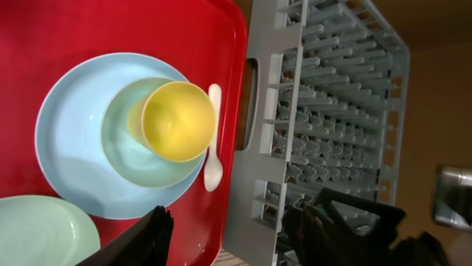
true width of the yellow cup - 7.7 cm
the yellow cup or the white spoon seen at (x=214, y=167) farther away - The white spoon
distance camera to the red serving tray - 23.2 cm
